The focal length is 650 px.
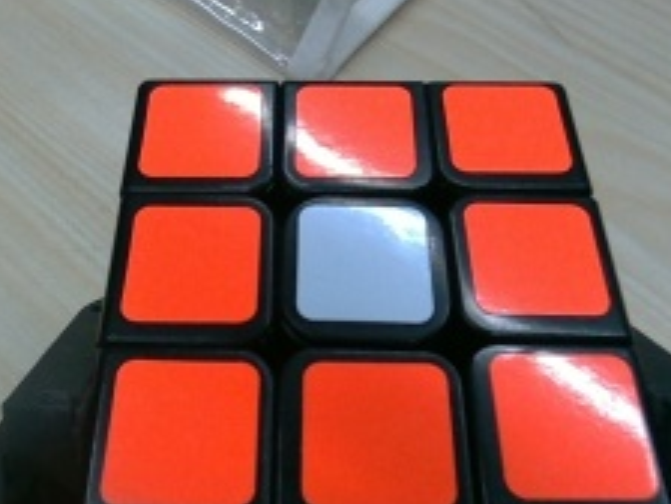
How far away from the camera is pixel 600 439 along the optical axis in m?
0.063

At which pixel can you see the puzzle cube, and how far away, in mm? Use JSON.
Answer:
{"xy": [366, 298], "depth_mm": 69}

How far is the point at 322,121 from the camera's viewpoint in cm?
8.3

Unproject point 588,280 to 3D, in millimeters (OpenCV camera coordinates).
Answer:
(27, 3, 72)

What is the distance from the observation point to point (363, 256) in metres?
0.072

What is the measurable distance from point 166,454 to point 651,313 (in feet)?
0.467

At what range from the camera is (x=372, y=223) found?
75 mm

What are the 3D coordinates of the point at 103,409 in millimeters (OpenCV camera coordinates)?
(-23, 15, 61)

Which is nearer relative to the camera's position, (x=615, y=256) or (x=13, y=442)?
(x=13, y=442)

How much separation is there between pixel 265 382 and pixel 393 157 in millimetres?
33

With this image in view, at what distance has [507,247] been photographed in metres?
0.074

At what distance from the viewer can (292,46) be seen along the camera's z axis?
198 millimetres

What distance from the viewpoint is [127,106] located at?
0.177 meters

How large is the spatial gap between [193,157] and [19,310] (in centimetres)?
8.6

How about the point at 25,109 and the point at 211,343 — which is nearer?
the point at 211,343

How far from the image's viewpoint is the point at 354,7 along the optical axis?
204 millimetres

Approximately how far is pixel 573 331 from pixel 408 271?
0.059ft
